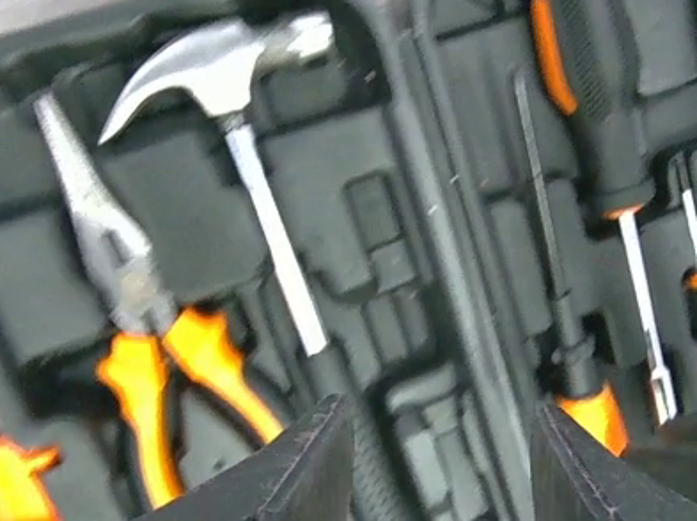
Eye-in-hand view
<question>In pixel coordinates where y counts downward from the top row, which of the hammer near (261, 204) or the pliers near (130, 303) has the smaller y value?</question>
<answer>The hammer.</answer>
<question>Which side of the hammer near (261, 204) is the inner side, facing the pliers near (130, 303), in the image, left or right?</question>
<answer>Left.</answer>
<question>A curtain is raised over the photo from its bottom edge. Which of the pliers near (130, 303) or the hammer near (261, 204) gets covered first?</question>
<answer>The pliers.</answer>
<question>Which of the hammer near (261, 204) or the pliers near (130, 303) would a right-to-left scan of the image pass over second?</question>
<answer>The pliers.</answer>
